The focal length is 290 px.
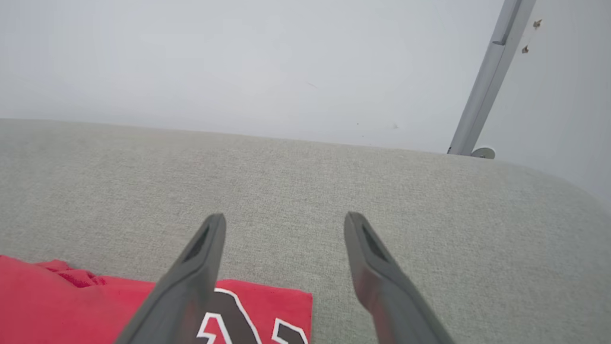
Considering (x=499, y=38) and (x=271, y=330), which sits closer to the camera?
(x=271, y=330)

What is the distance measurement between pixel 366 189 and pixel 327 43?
28.3cm

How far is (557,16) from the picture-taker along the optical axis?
1.421 ft

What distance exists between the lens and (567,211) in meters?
0.314

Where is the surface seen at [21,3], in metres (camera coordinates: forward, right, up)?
(0.462, -0.516, 0.308)

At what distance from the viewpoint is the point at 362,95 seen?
20.63 inches

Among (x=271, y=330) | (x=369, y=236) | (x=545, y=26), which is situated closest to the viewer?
(x=369, y=236)

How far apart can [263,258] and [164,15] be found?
45.4 cm

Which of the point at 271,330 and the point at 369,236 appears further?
the point at 271,330

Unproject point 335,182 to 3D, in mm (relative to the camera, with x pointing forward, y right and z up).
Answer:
(314, 31, -12)

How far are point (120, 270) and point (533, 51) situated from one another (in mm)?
612

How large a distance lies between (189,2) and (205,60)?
0.094 metres

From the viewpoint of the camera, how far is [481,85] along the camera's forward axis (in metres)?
0.496

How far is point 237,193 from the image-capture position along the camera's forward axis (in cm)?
29.0

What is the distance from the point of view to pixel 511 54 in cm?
46.8

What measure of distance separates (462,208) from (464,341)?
5.32 inches

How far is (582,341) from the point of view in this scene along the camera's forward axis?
201 millimetres

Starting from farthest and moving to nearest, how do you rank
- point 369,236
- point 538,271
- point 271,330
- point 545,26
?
point 545,26 > point 538,271 > point 271,330 > point 369,236

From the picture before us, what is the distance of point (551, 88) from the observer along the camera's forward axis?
0.498 m

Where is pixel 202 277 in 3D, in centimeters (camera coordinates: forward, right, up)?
(7.8, -2.8, -2.9)

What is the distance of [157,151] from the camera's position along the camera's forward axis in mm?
354

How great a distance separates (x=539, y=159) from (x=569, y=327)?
0.478m

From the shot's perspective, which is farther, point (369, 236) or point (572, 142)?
point (572, 142)
